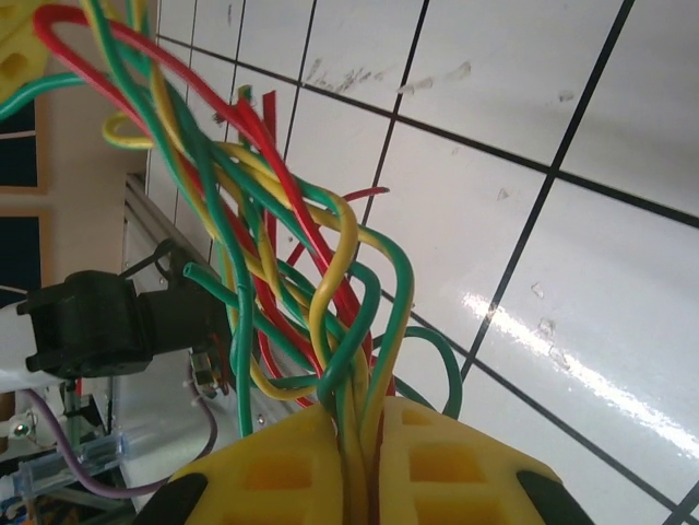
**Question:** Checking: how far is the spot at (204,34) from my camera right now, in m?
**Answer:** roughly 0.414 m

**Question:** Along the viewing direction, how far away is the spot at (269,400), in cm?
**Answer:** roughly 37.8 cm

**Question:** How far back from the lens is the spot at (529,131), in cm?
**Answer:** roughly 19.2 cm

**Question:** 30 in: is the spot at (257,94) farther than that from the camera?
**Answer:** no

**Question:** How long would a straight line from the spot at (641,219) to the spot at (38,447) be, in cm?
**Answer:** roughly 144.1 cm

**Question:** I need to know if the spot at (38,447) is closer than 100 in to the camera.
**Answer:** yes

